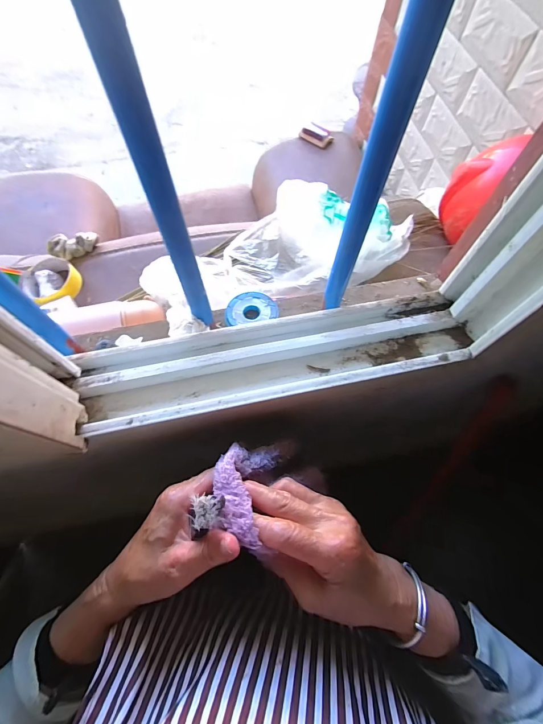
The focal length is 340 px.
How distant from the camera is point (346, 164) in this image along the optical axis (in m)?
1.289

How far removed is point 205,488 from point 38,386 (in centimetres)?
14.6

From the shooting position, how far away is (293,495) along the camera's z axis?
27.2 cm

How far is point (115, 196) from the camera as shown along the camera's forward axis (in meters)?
2.221

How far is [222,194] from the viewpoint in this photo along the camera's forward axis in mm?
1444

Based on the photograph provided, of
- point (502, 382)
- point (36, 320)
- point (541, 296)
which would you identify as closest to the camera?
point (541, 296)

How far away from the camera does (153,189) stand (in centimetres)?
21.8

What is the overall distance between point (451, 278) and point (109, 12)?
31.8 cm

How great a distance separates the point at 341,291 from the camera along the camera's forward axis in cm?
34.7

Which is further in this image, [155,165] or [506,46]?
[506,46]

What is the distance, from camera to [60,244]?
1.955 ft

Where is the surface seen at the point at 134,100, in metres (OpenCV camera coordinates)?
(-0.074, -0.140, 0.180)

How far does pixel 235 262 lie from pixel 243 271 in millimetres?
21

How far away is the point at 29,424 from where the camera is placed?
0.222 metres

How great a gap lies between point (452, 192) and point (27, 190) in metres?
1.277

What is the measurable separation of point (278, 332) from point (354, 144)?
4.183ft

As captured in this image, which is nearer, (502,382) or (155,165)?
(155,165)

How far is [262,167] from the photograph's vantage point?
52.32 inches

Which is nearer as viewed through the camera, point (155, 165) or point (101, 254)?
point (155, 165)

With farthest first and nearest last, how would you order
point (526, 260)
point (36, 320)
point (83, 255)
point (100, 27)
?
point (83, 255) > point (36, 320) > point (526, 260) > point (100, 27)

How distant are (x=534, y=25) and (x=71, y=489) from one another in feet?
5.982

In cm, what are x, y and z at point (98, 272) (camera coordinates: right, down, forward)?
(-31.0, -16.0, 60.3)

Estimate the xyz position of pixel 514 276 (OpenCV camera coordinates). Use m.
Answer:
(0.205, -0.072, 0.283)
